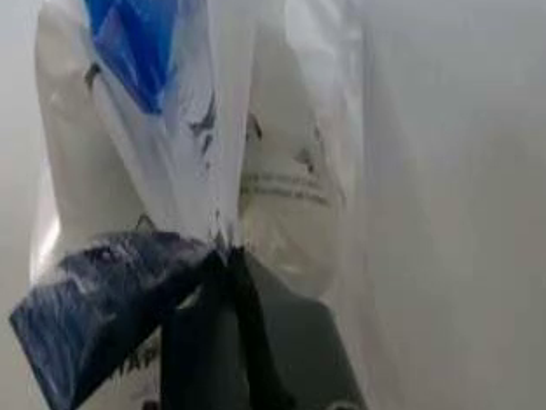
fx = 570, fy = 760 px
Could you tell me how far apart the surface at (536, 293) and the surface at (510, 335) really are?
0.031 m
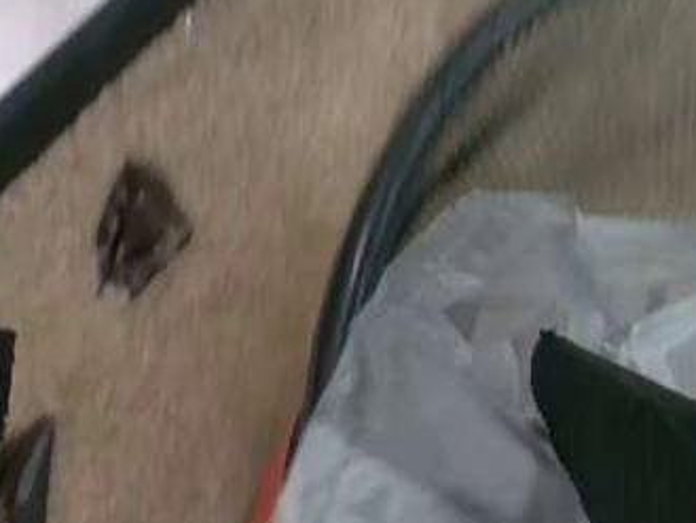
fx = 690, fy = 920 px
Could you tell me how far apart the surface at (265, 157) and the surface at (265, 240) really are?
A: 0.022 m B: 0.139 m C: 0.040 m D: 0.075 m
C
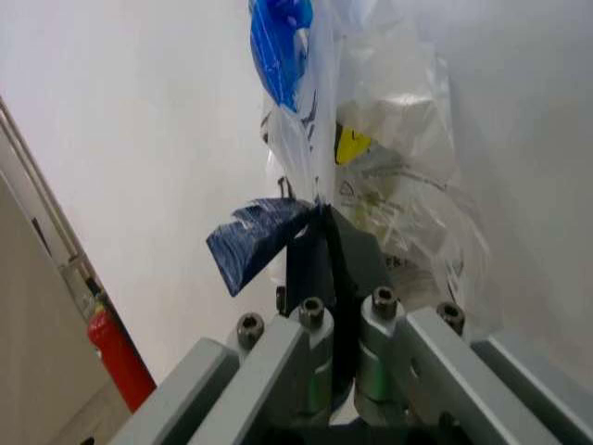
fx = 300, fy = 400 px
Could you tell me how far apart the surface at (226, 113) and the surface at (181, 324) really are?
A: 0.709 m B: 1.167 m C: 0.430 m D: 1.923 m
C
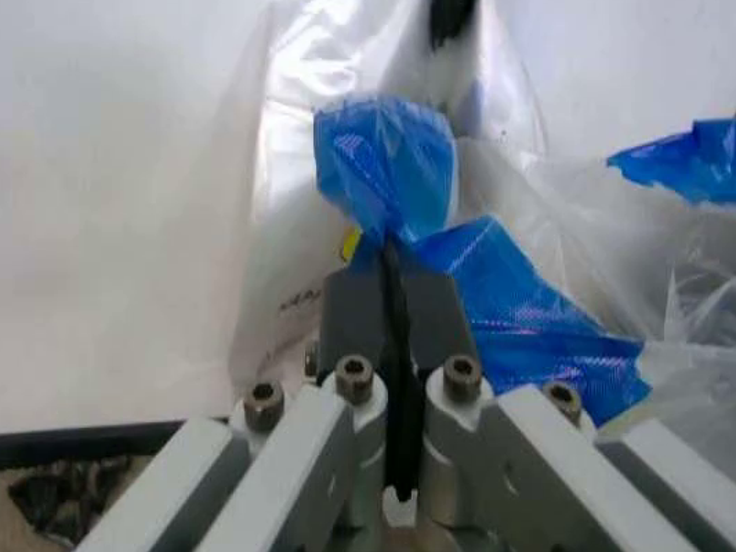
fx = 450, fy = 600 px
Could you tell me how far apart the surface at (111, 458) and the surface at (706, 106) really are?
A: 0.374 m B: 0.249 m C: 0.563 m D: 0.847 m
D
